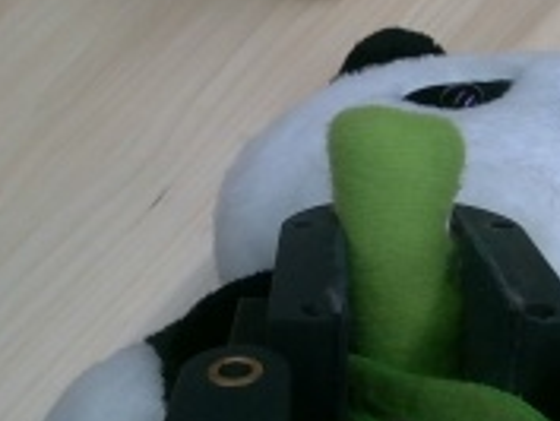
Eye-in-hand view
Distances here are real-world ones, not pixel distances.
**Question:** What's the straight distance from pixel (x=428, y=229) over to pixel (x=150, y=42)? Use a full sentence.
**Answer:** From pixel (x=428, y=229) to pixel (x=150, y=42) it is 10.4 in.

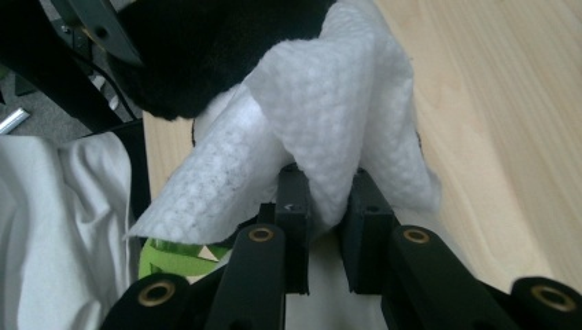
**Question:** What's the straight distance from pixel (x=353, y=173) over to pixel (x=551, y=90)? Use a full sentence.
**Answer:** From pixel (x=353, y=173) to pixel (x=551, y=90) it is 9.1 in.

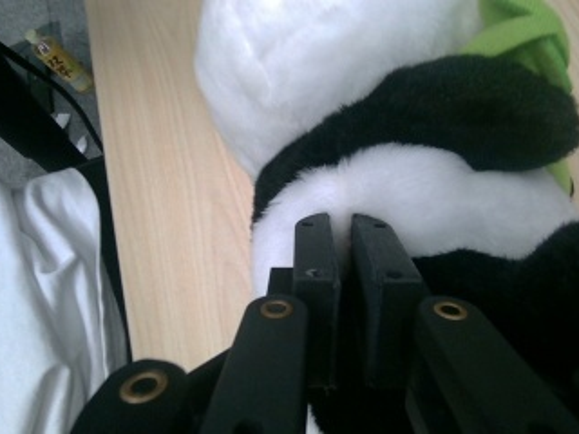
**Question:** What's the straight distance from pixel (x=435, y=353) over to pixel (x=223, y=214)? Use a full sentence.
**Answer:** From pixel (x=435, y=353) to pixel (x=223, y=214) it is 7.8 in.

